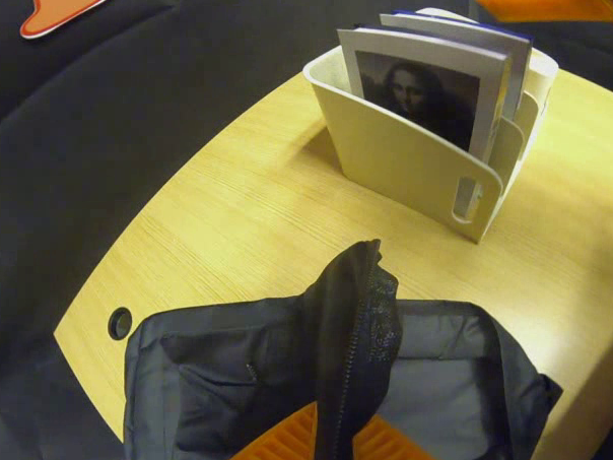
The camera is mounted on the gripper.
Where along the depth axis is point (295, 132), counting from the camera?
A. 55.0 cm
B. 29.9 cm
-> A
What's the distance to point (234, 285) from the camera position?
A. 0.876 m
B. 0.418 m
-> B
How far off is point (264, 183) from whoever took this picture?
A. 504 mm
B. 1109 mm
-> A
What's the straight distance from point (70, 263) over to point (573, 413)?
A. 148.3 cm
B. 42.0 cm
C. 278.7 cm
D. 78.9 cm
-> D
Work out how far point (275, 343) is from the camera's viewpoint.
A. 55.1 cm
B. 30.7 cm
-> B
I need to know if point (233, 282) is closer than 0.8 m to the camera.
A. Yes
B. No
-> A
